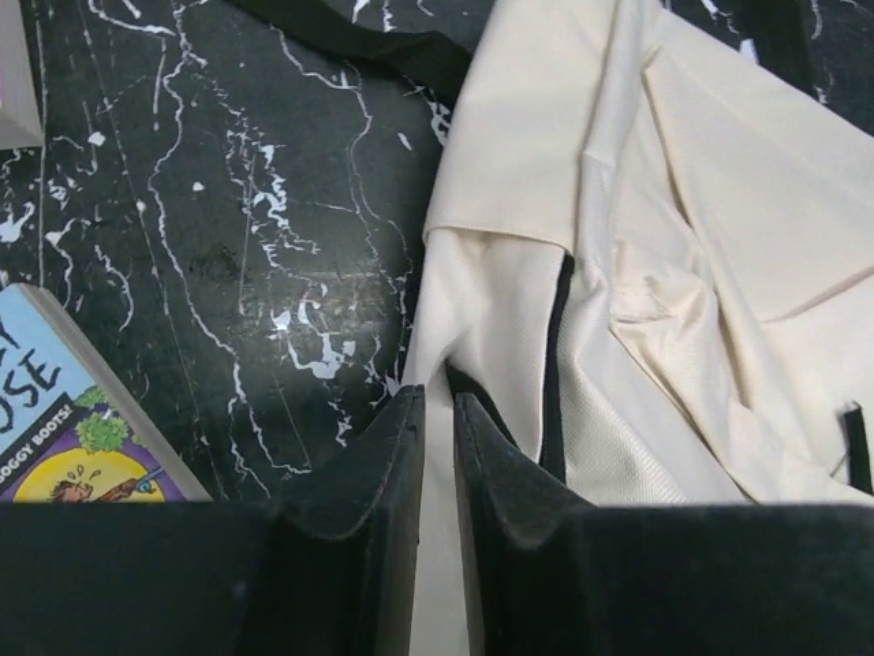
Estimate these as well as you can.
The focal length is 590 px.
For the next grasp on the beige cloth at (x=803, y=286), shift left or shift right? Tell me briefly.
The beige cloth lies to the gripper's right.

Work out how far the gripper fingertips are from the book at (x=11, y=420). Answer in a sentence.
The Euclidean distance from the gripper fingertips to the book at (x=11, y=420) is 19.6 centimeters.

How far in front of the end effector tip, along its axis, is the beige cloth? Answer in a sentence.
The axial distance from the jaws to the beige cloth is 14.1 centimeters.

